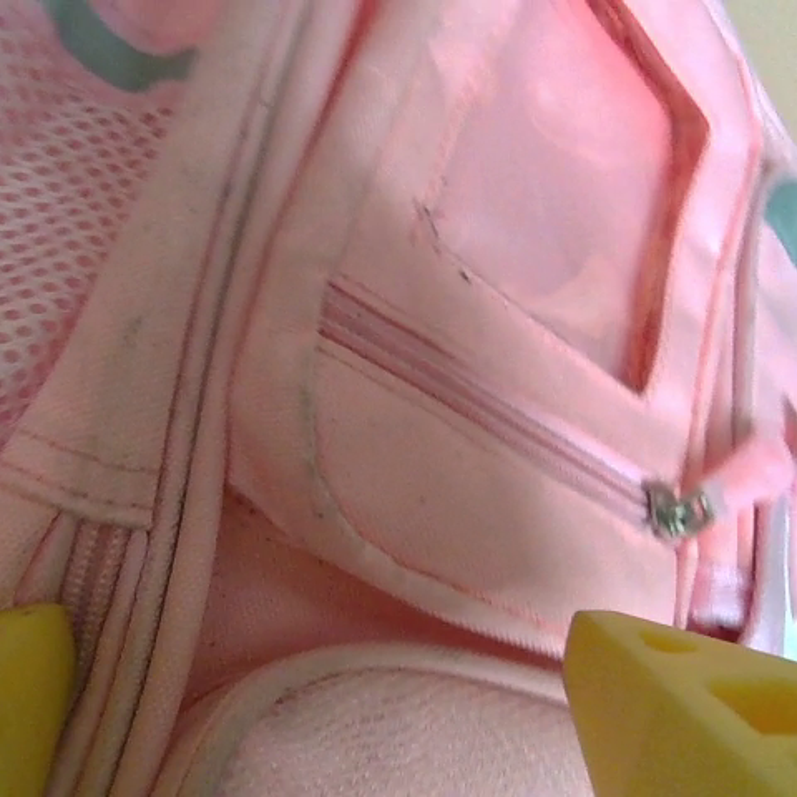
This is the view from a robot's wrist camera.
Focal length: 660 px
Prompt: Robot self-check: advance 20 millimeters in gripper direction; still short of the backpack at pixel x=497, y=332? Yes or no?
Response: yes

Prompt: Does the robot need to move its hand up or down, as its camera sees things, to point at the backpack at pixel x=497, y=332?
Response: up

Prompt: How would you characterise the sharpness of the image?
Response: Somewhat soft and slightly blurred.

Prompt: Work out how far left or right the backpack at pixel x=497, y=332 is from the claw. Use millimeters.
Response: right by 33

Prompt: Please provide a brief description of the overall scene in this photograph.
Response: The photograph shows a close view of a pink bag with zippers, a mesh section and a transparent window panel. The fabric bears some dark marks, and two yellow gripper fingers are visible at the lower corners of the frame.

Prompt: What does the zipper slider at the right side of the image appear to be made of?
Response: Silver-coloured metal.

